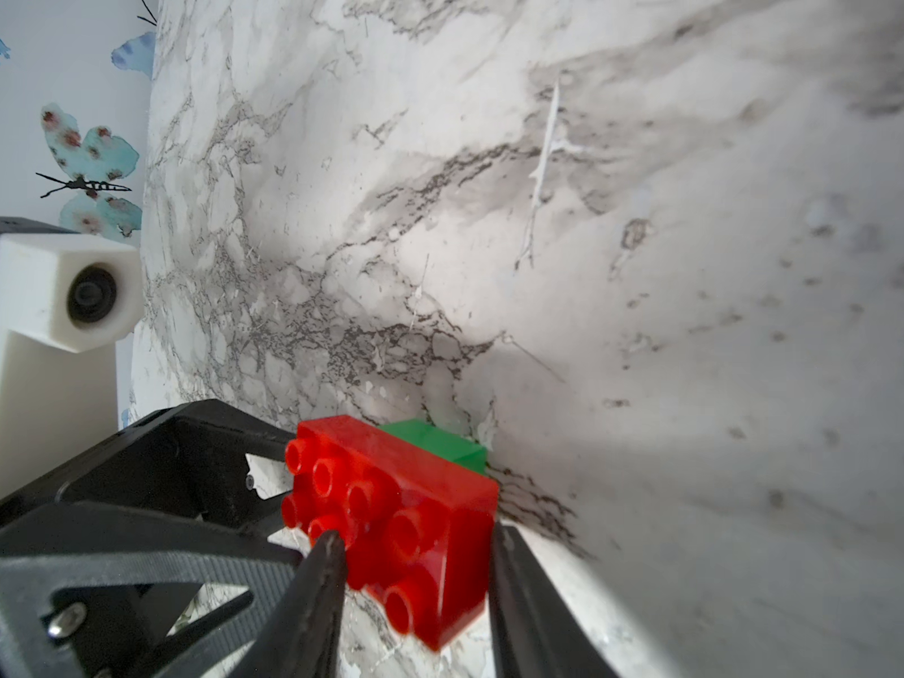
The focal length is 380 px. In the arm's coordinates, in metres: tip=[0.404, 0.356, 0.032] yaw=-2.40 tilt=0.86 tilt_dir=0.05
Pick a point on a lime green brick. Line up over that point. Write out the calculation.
Lime green brick: at (427, 434)
Spot straight below the gripper: (412, 553)
Error right in the image ≈ -0.014 m (as if seen from straight overhead; perspective puts the point's pixel right of the landing spot)
Error up in the image ≈ 0.022 m
Image right, in the arm's axes = (cos(yaw), sin(yaw)) = (cos(-2.40), sin(-2.40)) = (-0.737, -0.675)
Image up, in the arm's axes = (-sin(yaw), cos(yaw)) = (0.675, -0.737)
Move = error right · image right + error up · image up = -0.014 · (-0.737, -0.675) + 0.022 · (0.675, -0.737) = (0.025, -0.007) m
New position = tip + move = (0.404, 0.356) + (0.025, -0.007) = (0.429, 0.349) m
Distance to move = √(0.025² + (-0.007)²) = 0.026 m
Lined up before moving (within 0.02 m)? 0.026 ≥ 0.02, so no
